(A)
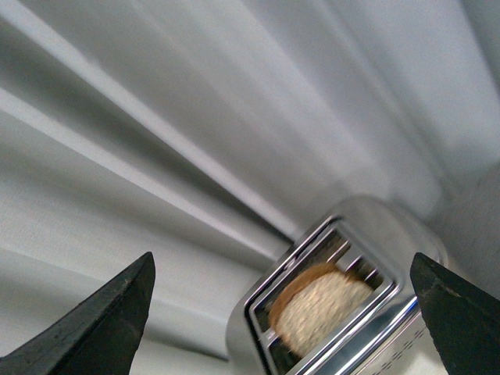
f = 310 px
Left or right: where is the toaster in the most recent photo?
right
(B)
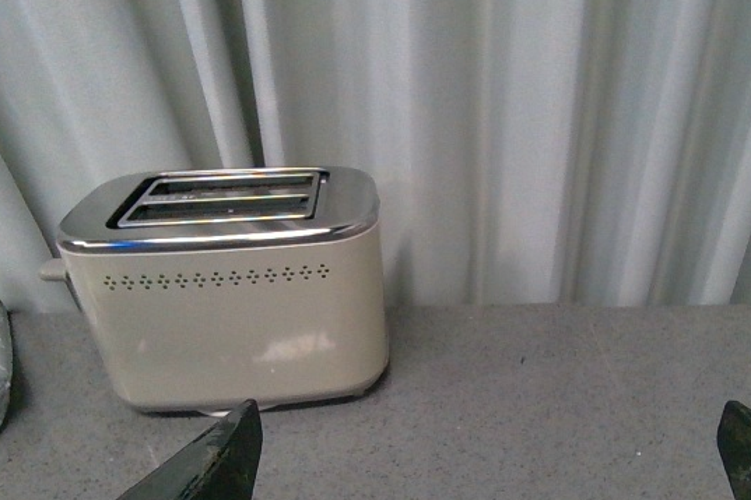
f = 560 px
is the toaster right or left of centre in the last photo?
left
